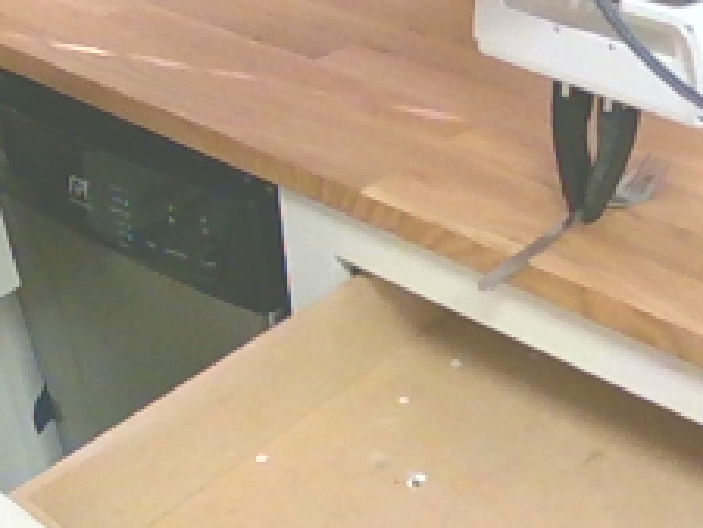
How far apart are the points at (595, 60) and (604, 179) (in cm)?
8.3
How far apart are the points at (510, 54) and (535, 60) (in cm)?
2.3
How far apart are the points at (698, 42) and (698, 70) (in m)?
0.018
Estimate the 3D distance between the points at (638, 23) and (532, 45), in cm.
9.0
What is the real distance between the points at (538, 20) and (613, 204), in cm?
13.2
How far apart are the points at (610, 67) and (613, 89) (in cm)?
1.4
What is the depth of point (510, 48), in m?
0.822
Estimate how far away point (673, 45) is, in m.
0.727
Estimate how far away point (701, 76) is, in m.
0.712
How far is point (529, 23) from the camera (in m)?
0.802
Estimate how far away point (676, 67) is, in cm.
72.7
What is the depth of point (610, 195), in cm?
81.1
